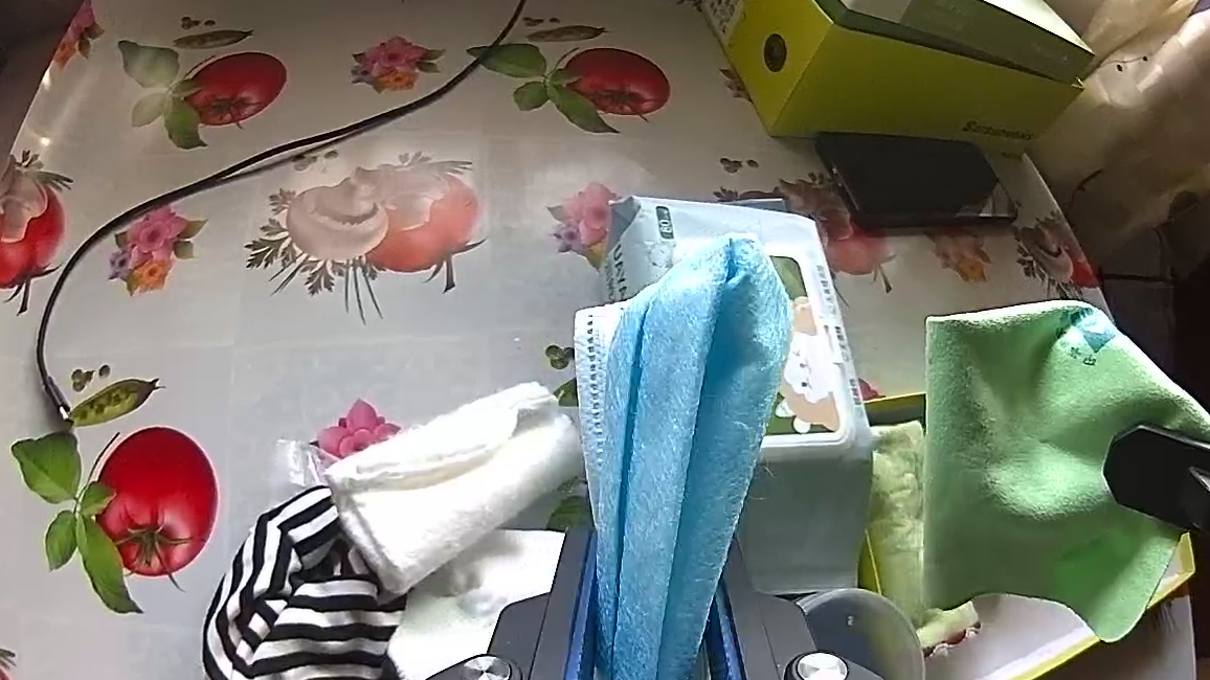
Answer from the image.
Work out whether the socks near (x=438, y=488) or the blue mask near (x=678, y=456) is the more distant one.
the socks
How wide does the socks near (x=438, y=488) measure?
about 4.6 cm
